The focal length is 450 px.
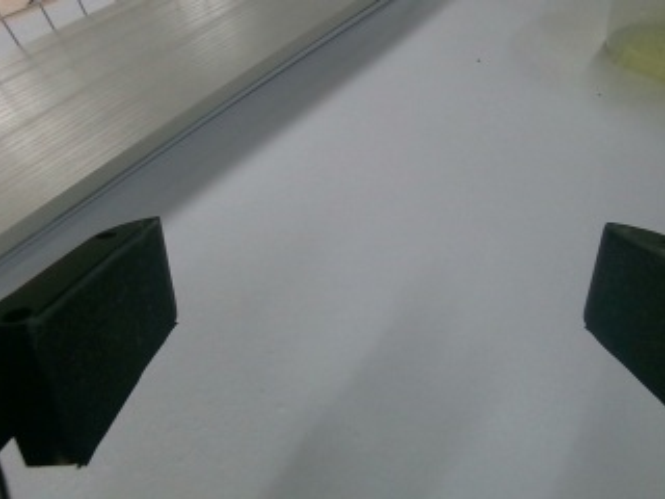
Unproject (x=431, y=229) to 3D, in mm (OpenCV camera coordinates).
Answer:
(46, -9, 206)

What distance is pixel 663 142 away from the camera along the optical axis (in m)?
0.23

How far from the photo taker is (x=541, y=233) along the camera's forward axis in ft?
0.66

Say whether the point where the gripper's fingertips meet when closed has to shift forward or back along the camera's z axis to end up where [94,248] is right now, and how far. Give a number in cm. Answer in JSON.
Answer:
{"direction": "back", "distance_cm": 2.8}

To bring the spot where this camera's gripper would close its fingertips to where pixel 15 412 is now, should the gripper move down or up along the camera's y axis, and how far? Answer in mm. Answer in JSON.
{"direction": "down", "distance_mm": 22}

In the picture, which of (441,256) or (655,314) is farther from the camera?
(441,256)

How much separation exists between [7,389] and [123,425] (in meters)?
0.11

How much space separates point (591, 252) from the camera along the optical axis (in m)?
0.19

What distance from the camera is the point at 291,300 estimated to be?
0.19 metres

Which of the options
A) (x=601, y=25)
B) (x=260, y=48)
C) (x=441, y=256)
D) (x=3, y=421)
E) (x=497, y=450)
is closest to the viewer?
(x=3, y=421)

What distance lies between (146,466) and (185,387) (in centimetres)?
2.8

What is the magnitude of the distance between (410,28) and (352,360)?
0.817ft

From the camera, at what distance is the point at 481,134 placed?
9.61 inches

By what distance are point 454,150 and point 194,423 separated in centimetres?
17.8

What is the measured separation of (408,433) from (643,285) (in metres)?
0.10

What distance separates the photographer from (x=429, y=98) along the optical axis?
26.5cm

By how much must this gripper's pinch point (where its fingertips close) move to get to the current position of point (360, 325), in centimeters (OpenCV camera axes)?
(-0.3, 2.8, 6.9)

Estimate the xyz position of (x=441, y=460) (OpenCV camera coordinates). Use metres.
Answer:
(0.036, 0.070, 0.148)

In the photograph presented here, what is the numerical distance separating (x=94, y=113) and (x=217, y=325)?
152mm

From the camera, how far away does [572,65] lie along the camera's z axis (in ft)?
0.91

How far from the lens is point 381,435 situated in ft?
0.51

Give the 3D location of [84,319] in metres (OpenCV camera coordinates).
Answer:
(-0.039, 0.011, 0.072)

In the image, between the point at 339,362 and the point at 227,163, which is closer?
the point at 339,362

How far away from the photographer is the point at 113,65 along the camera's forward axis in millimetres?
282

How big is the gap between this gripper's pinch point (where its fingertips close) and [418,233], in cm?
9.8

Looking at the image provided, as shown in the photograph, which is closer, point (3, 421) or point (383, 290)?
point (3, 421)

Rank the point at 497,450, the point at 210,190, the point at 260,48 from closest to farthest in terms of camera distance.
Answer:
the point at 497,450
the point at 210,190
the point at 260,48
